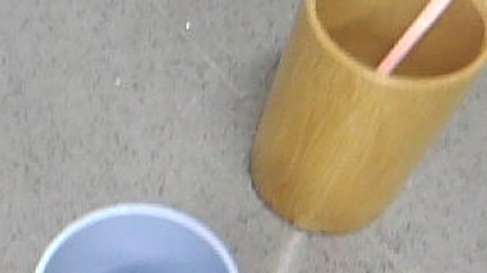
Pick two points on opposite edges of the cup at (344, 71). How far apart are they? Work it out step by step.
Actual size ≈ 7.7 cm
Edges: (292, 35), (436, 134)
Apparent size = √((436 − 292)² + (134 − 35)²) = 175 px
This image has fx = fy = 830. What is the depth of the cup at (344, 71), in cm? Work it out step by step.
Depth = focal length × actual size / apparent size = 830 × 7.7 / 175 = 36.5 cm
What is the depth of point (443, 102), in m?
0.340
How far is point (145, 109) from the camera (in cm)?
46.7
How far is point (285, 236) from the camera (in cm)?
44.0
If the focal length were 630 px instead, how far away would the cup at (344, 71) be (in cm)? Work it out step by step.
Depth = focal length × actual size / apparent size = 630 × 7.7 / 175 = 27.7 cm
